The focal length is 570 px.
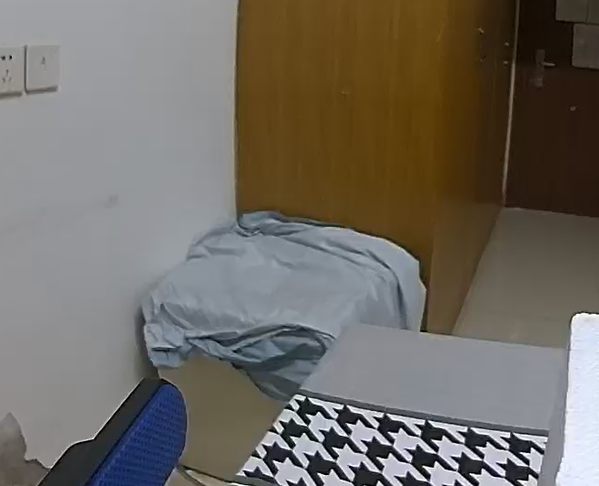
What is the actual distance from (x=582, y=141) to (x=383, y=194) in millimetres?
2662

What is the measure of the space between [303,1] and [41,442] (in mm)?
1254

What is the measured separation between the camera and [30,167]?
38.15 inches

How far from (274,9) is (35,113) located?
30.75 inches

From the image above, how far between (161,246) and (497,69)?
6.770 feet

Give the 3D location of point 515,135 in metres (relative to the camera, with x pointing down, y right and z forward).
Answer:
(-0.748, 1.486, 3.667)

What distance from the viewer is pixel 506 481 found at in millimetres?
373

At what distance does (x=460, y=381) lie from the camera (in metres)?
0.510

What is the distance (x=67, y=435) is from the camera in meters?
1.114

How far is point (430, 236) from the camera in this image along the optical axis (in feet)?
4.876

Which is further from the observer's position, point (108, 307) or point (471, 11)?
point (471, 11)

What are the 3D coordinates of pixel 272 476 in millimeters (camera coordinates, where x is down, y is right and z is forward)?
(174, -26, 398)

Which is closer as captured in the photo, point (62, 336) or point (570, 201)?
point (62, 336)

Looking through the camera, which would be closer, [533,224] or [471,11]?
[471,11]

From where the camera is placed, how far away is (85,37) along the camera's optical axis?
1.029 meters

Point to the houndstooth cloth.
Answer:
(376, 448)

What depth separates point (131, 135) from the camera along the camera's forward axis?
1.221m

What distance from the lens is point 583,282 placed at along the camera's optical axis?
8.339 feet
